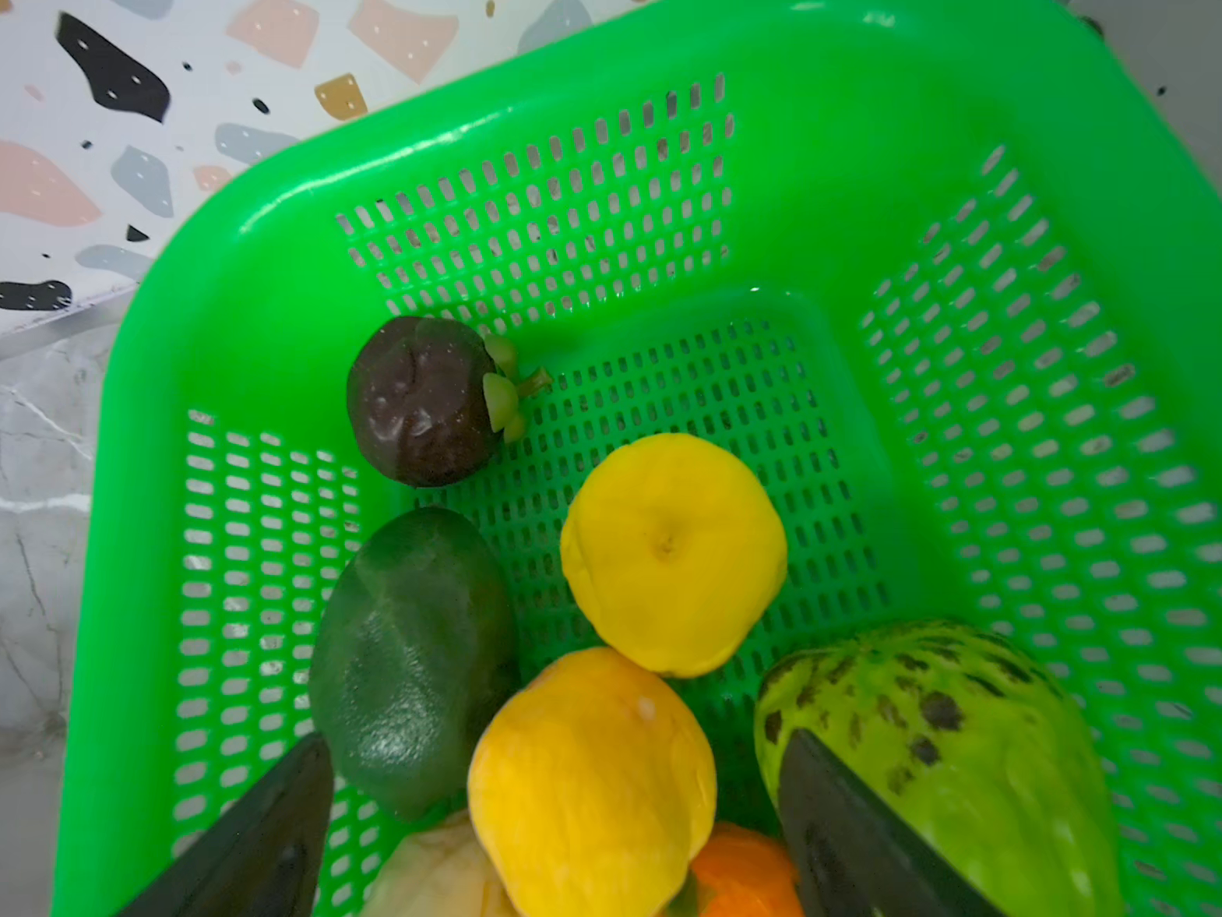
Switching this landscape shot to portrait by rotating it 90 degrees to the left, is the bumpy light green fruit seen at 956,749 below or above the dark green fruit seen at 416,660?
above
Seen by the camera, which item is not farther left, the orange fruit seen at 735,879 or the bumpy light green fruit seen at 956,749?
the bumpy light green fruit
Moving a pointer rightward across the image, is the orange fruit seen at 735,879 reached after the dark green fruit seen at 416,660?
yes
If this photo were printed mirror-reversed across a two-page spread, which page would the blackish-brown fruit seen at 424,403 be on, right or left?
right
If the blackish-brown fruit seen at 424,403 swapped spots with whatever lies at the centre of the frame, would the centre item head left or right?
left
